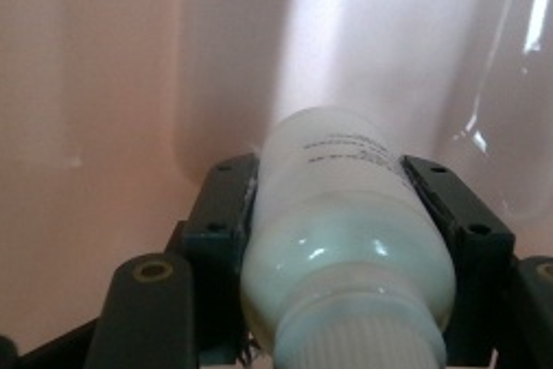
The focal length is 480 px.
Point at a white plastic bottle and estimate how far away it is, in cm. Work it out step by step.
Pixel: (348, 267)
Opposite edges: (243, 271), (451, 271)
Apparent span = 451 - 243 = 208 px
True span ~ 3.1 cm
Depth = focal length * true span / apparent span = 480 * 3.1 / 208 = 7.2 cm
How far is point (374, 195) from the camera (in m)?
0.073
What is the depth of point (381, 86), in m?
0.164
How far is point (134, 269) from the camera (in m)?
0.072
